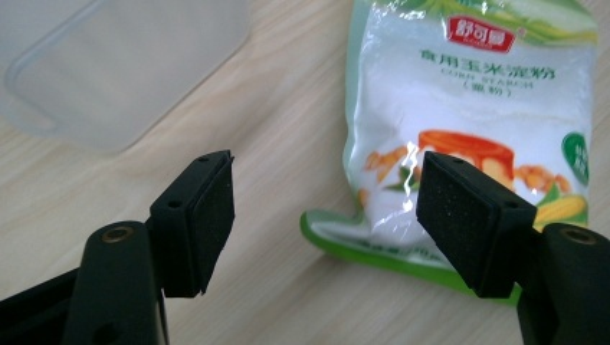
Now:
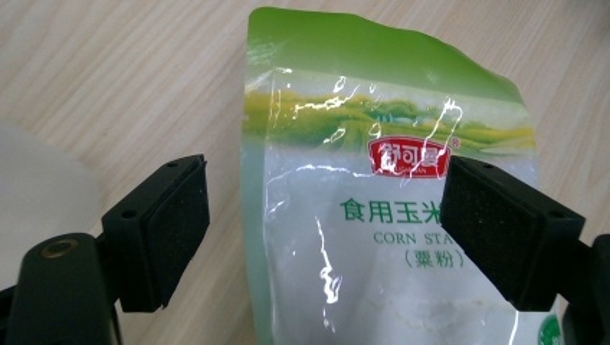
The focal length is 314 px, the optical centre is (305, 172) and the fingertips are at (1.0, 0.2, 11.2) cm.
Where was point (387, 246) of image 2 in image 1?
[450, 77]
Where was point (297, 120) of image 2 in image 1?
out of view
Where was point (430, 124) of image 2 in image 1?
[502, 14]
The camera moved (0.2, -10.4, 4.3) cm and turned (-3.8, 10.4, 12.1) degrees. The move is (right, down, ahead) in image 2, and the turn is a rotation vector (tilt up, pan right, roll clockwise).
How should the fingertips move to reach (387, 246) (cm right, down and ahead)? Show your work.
In image 1: (450, 77)
Lens distortion: small
Corrected for the turn = (450, 77) rotated by (3.8, -10.4, -12.1) degrees = (365, 38)
Parallax in y = 38 - 246 = -208 px
Pixels from centre = 38 - 172 = -134 px
Depth = (focal length × move down - pixels from centre × move ahead) / parallax = (314 × (-10.4) - (-134) × 4.3) / (-208) = (-3265.6 - (-576.2)) / (-208) = -2689.4 / (-208) = 12.9 cm
Right of the camera = (x - centre x) × depth / focal length = (387 - 305) × 12.9 / 314 = 3.4 cm
Down from the camera = (y - centre y) × depth / focal length = (246 - 172) × 12.9 / 314 = 3.0 cm
From the fingertips = (right, down, depth) - fingertips = (3.4, 3.0, 12.9) - (1.0, 0.2, 11.2) = (2.4, 2.8, 1.7) cm
Is that point where the fingertips would close? no
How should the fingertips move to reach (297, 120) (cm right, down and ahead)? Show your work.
In image 1: out of view, so can't triangulate
Estimated depth ≈ 13.3 cm
Right of the camera = (x - centre x) × depth / focal length = (297 - 305) × 13.3 / 314 = -0.3 cm
Down from the camera = (y - centre y) × depth / focal length = (120 - 172) × 13.3 / 314 = -2.2 cm
From the fingertips = (right, down, depth) - fingertips = (-0.3, -2.2, 13.3) - (1.0, 0.2, 11.2) = (-1.3, -2.4, 2.1) cm
Is that point where the fingertips would close? no
